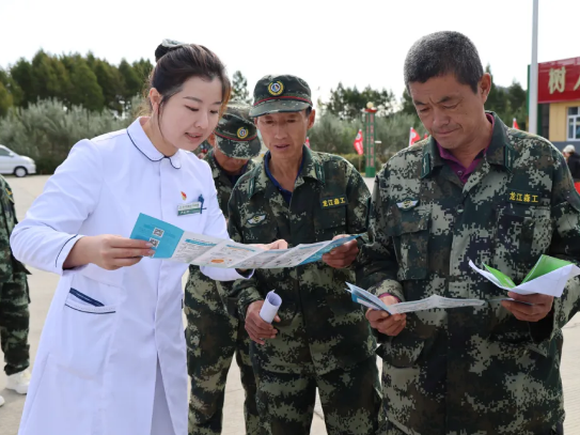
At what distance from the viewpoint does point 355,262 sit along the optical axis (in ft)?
7.40

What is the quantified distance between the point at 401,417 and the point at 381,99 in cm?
6116

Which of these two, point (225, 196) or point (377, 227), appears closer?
point (377, 227)

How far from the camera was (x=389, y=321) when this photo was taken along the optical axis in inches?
67.5

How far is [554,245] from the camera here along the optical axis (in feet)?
5.84

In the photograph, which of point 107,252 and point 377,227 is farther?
point 377,227

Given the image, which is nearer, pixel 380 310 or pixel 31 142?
pixel 380 310

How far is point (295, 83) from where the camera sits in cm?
251

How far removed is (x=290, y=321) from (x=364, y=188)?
0.67 meters

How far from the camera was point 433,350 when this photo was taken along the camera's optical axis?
1.82m

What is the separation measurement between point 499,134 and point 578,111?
3162cm

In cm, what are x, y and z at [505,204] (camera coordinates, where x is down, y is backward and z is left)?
(-4, -176, -66)

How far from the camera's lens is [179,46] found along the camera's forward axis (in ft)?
6.17

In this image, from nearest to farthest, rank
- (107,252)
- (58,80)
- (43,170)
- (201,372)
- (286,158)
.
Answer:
1. (107,252)
2. (286,158)
3. (201,372)
4. (43,170)
5. (58,80)

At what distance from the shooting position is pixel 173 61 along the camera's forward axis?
5.98ft

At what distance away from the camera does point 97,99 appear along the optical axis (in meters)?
45.6

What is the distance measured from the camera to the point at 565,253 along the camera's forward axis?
1750mm

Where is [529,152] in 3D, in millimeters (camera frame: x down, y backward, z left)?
(-203, -1789, -746)

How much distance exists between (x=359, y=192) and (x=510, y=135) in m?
0.83

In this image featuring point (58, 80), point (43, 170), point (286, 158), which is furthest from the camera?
point (58, 80)

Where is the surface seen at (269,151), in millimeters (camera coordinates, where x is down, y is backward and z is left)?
(-300, -2619, 92)

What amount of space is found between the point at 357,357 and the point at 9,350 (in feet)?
9.72

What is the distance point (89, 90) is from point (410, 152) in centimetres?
4735
